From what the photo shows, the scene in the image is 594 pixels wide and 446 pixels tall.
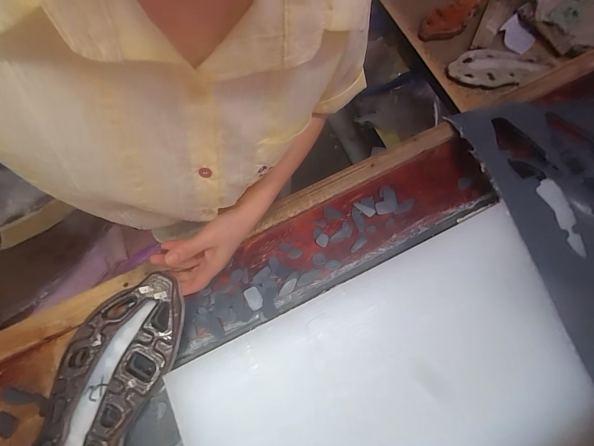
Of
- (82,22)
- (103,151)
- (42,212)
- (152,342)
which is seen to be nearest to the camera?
(82,22)

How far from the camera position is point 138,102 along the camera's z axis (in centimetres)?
19.4

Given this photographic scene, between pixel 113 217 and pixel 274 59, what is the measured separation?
0.787 ft

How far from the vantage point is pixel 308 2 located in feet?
0.567

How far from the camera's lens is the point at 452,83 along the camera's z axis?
74.5cm

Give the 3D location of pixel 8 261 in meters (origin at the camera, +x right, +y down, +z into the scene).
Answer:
(-1.022, 0.135, 1.026)

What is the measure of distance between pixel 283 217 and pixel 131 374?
0.268 metres

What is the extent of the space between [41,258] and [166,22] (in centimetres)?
123.7

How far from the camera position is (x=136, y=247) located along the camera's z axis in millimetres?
1090

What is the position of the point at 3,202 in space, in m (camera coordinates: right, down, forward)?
(-1.118, -0.077, 1.101)

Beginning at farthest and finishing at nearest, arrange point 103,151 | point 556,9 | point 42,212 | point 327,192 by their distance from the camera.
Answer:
1. point 42,212
2. point 556,9
3. point 327,192
4. point 103,151

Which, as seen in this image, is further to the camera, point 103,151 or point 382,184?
point 382,184

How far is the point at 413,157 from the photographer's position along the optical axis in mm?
484

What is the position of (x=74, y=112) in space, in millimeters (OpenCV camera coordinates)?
(-139, -69, 180)

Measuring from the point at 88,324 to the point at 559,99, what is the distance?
0.862 meters

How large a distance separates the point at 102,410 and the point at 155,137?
31.2 centimetres

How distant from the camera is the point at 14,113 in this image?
16.5 cm

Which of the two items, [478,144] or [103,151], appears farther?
[478,144]

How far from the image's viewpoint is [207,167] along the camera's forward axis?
0.263 m

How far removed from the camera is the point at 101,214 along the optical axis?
0.301 meters

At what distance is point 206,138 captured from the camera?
0.784ft

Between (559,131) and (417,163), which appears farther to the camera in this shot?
(559,131)

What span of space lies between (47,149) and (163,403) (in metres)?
0.315
